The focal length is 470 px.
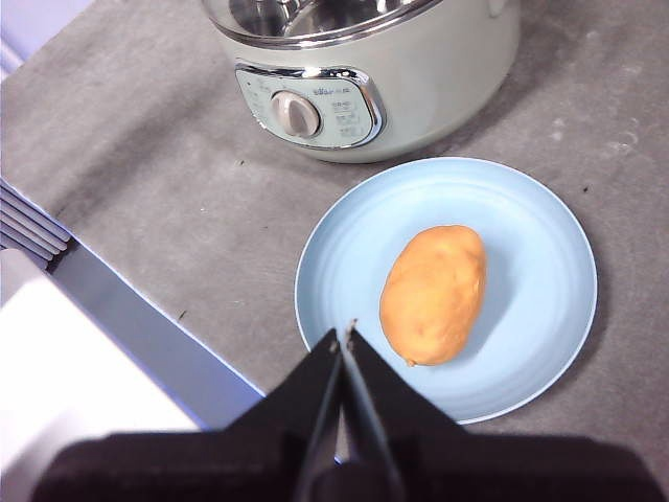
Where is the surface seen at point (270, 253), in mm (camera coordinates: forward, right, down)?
(398, -62, 4)

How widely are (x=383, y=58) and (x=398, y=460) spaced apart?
0.946 ft

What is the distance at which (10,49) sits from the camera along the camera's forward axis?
3.999 ft

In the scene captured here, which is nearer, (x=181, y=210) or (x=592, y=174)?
(x=592, y=174)

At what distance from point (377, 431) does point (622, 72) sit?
42.2cm

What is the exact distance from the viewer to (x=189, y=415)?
352 millimetres

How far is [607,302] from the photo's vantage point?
1.001 feet

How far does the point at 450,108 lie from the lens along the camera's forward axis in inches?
14.15

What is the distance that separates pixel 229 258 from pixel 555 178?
0.27 metres

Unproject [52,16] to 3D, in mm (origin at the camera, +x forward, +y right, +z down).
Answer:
(1242, -766, -616)

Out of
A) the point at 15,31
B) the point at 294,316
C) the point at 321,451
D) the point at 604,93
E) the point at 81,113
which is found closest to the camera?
the point at 321,451

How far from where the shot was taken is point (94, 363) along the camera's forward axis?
1.300 feet

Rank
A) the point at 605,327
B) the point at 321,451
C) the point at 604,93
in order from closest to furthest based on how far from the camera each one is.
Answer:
1. the point at 321,451
2. the point at 605,327
3. the point at 604,93

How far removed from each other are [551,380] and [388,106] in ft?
0.69

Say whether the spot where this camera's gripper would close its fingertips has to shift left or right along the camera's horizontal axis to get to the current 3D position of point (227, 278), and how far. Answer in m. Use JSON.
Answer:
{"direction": "left", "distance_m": 0.097}

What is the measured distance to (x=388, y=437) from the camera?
0.252ft

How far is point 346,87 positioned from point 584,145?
0.632 ft

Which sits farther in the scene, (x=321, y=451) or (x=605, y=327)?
(x=605, y=327)

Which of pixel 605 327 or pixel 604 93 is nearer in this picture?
pixel 605 327

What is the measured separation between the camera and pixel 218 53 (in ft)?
1.86

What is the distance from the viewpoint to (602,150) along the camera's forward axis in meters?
0.36

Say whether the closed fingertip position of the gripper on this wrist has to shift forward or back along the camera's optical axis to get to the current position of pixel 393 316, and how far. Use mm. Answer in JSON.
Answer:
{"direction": "forward", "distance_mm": 152}

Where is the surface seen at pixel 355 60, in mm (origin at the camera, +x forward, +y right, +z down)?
(311, 8, -125)

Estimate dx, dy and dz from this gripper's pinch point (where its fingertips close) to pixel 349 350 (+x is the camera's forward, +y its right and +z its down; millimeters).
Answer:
(-20, 2, -1)

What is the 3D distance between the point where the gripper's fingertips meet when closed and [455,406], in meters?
0.19

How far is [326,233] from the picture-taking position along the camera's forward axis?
36.8 centimetres
